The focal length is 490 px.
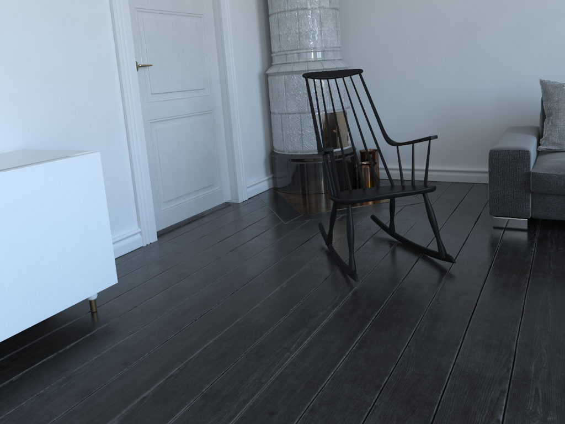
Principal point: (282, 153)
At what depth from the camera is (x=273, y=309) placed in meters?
2.12

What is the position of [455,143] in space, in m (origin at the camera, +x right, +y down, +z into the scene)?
(1.44, -0.09, 4.05)

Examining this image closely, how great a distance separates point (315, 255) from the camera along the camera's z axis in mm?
2695

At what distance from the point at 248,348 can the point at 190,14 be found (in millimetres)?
2499

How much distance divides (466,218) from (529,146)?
0.60 meters

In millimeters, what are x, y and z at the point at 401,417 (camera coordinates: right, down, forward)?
(344, 761, 1407)

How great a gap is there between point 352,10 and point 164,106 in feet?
6.46

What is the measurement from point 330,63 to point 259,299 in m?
2.29

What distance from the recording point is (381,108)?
170 inches

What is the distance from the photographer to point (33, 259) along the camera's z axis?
6.16 feet

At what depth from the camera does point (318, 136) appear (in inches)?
108

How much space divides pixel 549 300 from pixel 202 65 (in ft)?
8.81

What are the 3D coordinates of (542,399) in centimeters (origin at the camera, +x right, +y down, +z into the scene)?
(76, 72, 143)

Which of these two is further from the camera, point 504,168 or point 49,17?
point 504,168

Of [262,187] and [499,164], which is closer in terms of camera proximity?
[499,164]

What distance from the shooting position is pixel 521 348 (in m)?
1.69

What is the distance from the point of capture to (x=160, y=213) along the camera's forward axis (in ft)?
10.9

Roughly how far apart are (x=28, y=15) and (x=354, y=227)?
2.20 m

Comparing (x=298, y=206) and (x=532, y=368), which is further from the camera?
(x=298, y=206)

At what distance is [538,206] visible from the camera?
2765 mm

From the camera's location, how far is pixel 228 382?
1.63 meters

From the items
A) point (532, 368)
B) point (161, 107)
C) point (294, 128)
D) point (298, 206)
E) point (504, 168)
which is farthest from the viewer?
point (294, 128)

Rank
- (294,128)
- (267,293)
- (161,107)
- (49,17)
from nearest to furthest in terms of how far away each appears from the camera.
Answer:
(267,293)
(49,17)
(161,107)
(294,128)
